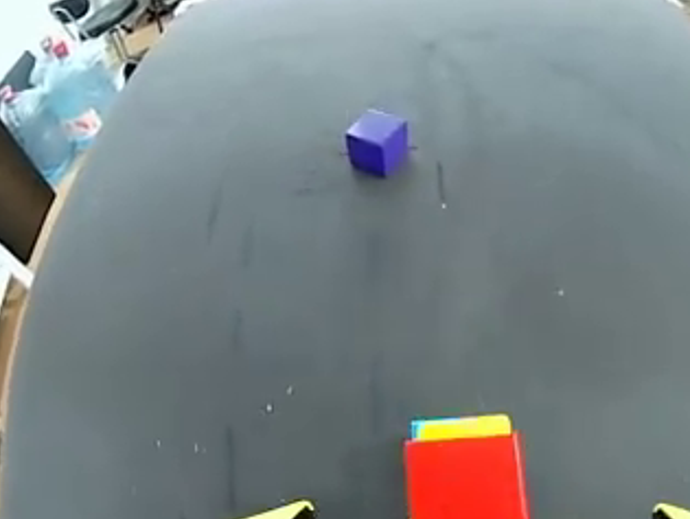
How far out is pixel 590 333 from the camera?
0.233 metres

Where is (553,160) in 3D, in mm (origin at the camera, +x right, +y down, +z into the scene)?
(147, -77, 309)

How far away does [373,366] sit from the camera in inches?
9.71

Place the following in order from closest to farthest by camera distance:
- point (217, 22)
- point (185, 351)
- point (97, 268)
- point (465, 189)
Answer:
point (185, 351), point (465, 189), point (97, 268), point (217, 22)

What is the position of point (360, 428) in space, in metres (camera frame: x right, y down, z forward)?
(0.006, 0.087, 0.230)

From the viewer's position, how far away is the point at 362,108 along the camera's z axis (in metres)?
0.368

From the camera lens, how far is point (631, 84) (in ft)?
1.162

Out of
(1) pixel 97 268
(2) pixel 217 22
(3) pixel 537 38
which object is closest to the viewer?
(1) pixel 97 268

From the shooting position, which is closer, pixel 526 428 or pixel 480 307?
pixel 526 428

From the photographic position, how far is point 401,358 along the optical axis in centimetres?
24.6

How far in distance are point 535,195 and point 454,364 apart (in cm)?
13.4

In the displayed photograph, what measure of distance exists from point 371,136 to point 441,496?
24.3 cm

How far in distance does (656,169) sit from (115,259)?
42.0cm

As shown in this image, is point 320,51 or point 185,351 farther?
point 320,51

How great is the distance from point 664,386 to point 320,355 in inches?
7.85

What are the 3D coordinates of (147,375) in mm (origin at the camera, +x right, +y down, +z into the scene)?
(-130, 66, 271)

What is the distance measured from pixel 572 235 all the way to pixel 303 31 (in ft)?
1.181

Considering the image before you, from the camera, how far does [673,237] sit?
0.259 m

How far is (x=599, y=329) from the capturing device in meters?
0.234

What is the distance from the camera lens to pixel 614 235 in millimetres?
267

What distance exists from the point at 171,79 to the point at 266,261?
11.65 inches

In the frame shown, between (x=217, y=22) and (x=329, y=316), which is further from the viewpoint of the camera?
(x=217, y=22)

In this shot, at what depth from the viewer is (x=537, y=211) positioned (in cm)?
28.6
